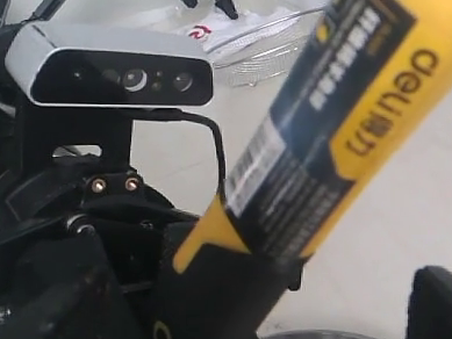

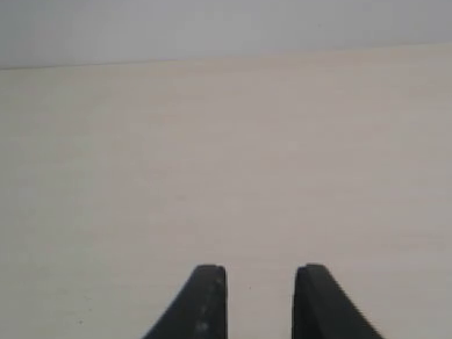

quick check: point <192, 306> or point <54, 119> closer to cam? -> Point <192, 306>.
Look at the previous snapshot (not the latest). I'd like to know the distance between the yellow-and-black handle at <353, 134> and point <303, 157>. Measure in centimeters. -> 1.2cm.
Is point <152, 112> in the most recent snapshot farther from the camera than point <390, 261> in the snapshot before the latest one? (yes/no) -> Yes.
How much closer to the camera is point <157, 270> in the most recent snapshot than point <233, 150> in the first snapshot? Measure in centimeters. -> 40.0cm.
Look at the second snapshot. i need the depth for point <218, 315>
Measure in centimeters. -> 9.9cm.
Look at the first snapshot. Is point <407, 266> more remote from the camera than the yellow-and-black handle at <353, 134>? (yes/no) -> Yes.
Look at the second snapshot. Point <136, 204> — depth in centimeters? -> 45.0cm.
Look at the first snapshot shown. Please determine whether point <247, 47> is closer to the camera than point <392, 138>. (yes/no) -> No.
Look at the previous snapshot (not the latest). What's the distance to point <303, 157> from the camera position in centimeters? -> 10.9cm.
